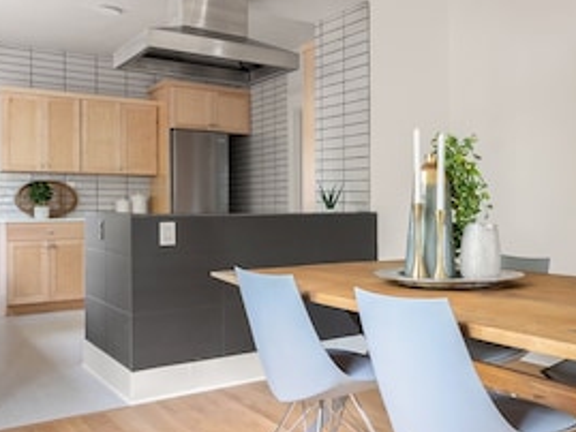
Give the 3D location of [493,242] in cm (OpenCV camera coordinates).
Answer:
(62, 8, 193)

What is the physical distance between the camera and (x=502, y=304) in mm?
1575

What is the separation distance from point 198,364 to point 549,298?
233 centimetres

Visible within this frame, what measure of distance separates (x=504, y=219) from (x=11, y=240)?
14.1 ft

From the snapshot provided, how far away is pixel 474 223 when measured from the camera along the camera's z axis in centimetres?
199

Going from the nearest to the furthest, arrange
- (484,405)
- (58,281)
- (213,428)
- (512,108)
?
(484,405)
(213,428)
(512,108)
(58,281)

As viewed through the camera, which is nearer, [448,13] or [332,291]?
[332,291]

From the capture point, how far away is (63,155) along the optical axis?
664 cm

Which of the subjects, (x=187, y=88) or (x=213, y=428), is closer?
(x=213, y=428)

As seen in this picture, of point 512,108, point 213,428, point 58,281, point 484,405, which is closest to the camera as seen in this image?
point 484,405

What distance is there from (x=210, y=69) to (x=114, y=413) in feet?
7.56

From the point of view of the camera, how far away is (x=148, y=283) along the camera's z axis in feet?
11.4

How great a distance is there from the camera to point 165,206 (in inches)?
268

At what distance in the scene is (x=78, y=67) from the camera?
703cm

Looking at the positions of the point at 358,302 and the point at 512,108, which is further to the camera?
the point at 512,108

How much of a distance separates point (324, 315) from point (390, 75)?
5.11ft

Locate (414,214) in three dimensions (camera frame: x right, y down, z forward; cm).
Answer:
(39, 0, 200)

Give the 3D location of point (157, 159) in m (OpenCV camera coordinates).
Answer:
(-1.21, -0.56, 6.94)

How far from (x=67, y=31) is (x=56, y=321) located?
2.44m

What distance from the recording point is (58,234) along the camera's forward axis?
6.48 meters

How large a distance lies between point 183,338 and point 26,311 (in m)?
3.37

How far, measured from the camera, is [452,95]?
14.3ft

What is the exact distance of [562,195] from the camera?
141 inches
